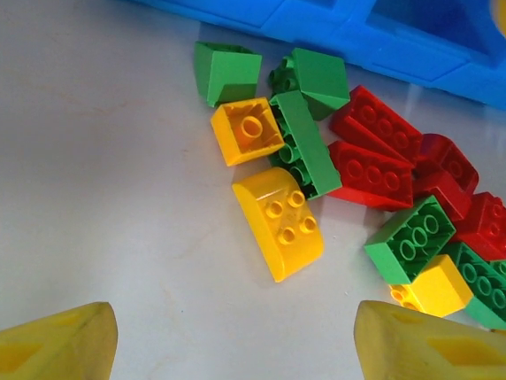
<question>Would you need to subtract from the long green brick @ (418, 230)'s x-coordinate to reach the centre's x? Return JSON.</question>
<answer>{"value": "yes"}</answer>
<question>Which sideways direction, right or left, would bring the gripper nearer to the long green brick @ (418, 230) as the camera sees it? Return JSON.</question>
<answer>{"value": "right"}</answer>
